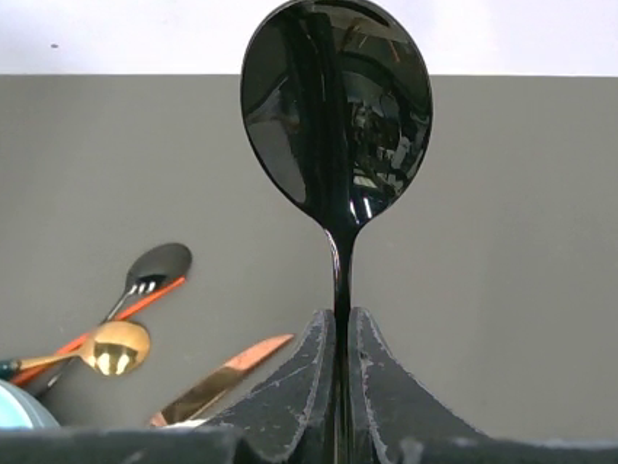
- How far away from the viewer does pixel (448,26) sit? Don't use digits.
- forty-four centimetres
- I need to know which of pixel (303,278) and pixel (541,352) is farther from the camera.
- pixel (303,278)
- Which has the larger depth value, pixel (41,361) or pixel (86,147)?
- pixel (86,147)
